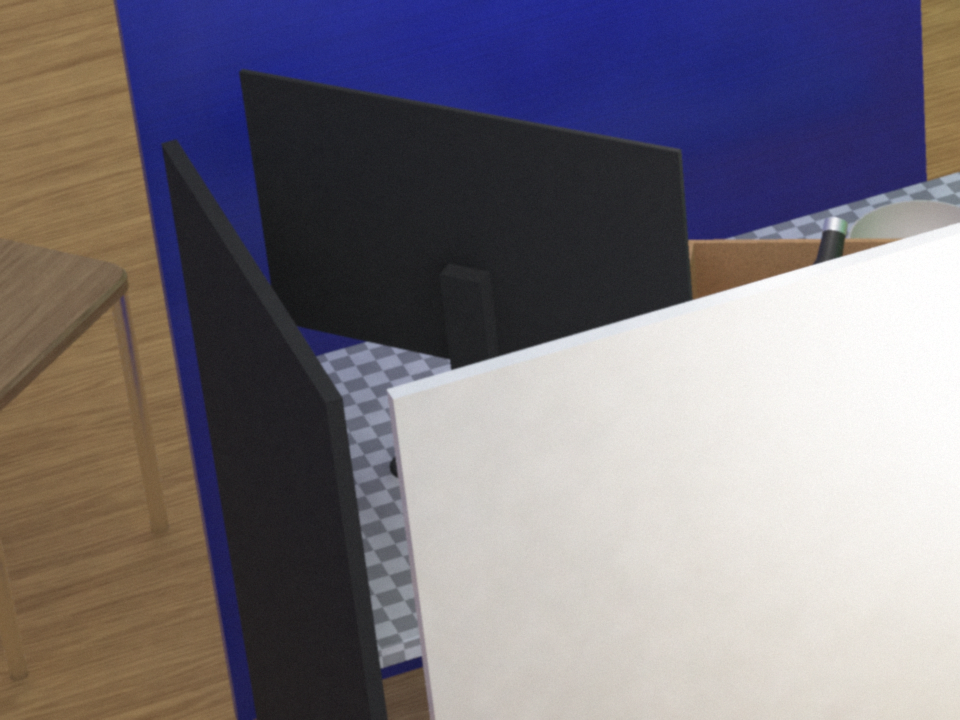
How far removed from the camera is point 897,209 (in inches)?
192.77

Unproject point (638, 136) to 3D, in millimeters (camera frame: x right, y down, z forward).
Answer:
(212, -299, 5001)

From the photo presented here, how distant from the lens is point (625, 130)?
4.989 m

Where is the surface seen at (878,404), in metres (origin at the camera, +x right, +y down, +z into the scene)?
(0.427, 0.048, 4.005)

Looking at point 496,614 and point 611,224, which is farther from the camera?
point 611,224

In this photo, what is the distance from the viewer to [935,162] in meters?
6.336

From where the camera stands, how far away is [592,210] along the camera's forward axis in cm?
430.7

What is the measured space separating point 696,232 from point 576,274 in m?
0.770

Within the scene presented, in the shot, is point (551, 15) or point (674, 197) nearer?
point (674, 197)

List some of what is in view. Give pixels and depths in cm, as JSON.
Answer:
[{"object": "monitor", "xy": [457, 221], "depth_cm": 441.6}]

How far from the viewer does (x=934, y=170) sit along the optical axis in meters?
6.315

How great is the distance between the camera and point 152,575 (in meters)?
5.572

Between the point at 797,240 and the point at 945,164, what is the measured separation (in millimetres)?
1659

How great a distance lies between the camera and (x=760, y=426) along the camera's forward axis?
3.962 metres

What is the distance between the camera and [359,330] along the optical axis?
15.061ft

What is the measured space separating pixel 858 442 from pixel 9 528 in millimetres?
2035

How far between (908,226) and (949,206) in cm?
6.1

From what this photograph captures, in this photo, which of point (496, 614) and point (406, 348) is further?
point (406, 348)
